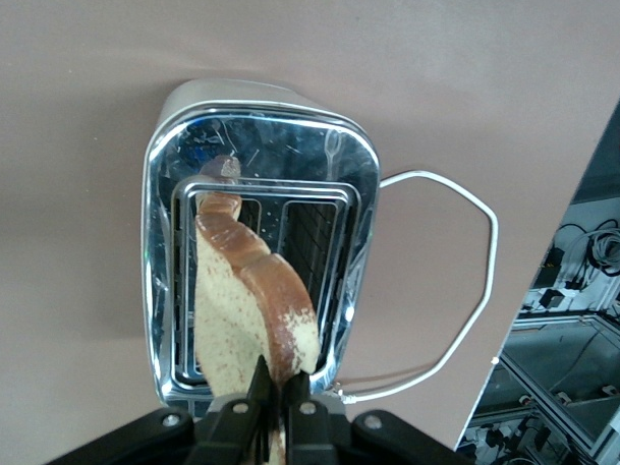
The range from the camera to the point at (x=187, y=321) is 0.28 m.
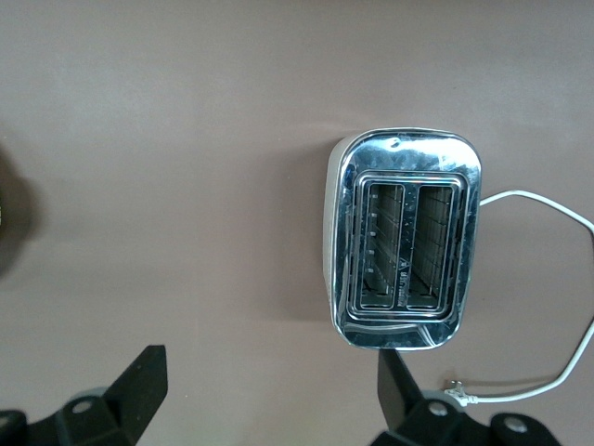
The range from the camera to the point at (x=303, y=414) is 0.63 m.
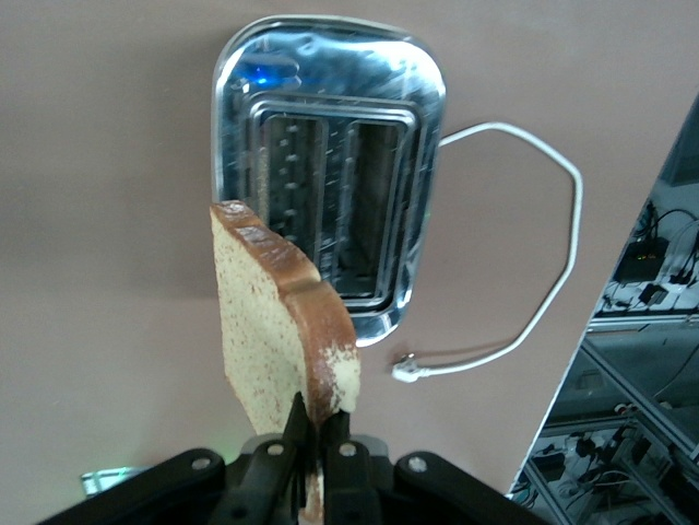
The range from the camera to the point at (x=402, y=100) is 0.27 m.
